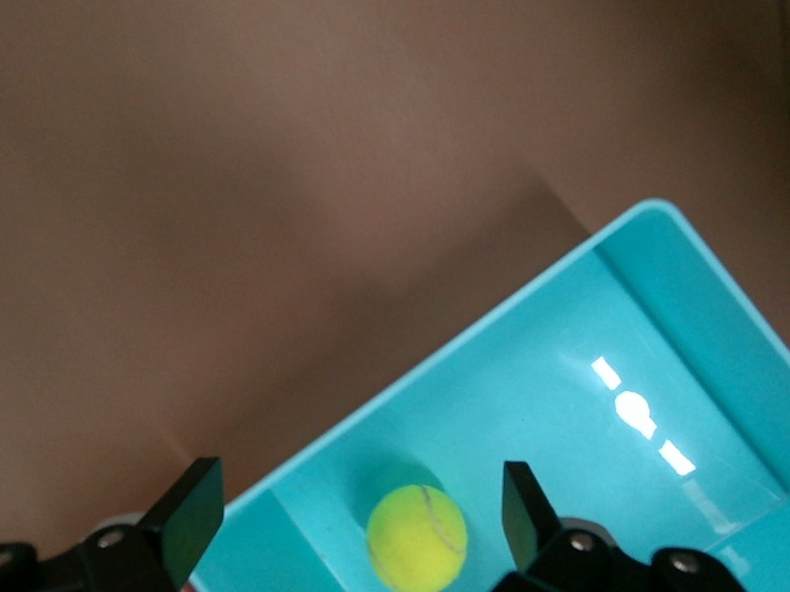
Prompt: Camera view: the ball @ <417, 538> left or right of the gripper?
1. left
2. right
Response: 2.

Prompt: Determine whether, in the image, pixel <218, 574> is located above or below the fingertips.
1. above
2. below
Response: 2.

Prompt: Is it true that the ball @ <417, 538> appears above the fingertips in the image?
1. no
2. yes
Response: 1.

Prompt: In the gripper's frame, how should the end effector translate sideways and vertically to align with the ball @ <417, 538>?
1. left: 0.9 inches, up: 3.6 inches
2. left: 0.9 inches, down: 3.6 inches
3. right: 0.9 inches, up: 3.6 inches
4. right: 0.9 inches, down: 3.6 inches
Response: 4.

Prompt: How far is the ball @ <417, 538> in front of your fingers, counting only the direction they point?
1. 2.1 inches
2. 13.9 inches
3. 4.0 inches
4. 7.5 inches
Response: 3.

